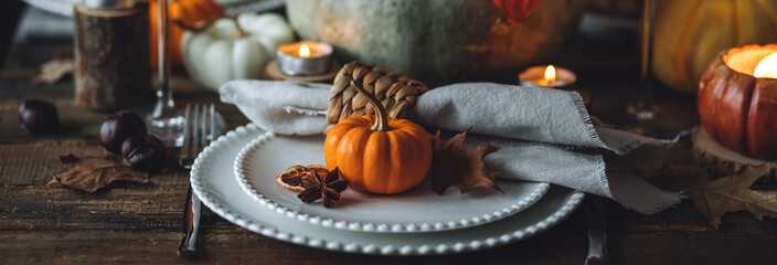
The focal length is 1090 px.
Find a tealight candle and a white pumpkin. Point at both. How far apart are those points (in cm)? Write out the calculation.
Tealight candle: at (547, 76), depth ≈ 82.8 cm
White pumpkin: at (234, 48), depth ≈ 92.7 cm
Offset across the image ≈ 25.4 cm
Depth offset = 92.7 − 82.8 = 9.9 cm
Total distance = √(offset across the image² + depth offset²) = √(25.4² + 9.9²) = 27.3 cm
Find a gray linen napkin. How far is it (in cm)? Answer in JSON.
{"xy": [492, 120], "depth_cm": 73.3}
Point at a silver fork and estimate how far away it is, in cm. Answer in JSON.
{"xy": [189, 151], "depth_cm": 79.9}
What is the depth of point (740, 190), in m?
0.727
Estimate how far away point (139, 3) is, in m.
0.894
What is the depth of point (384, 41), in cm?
85.4
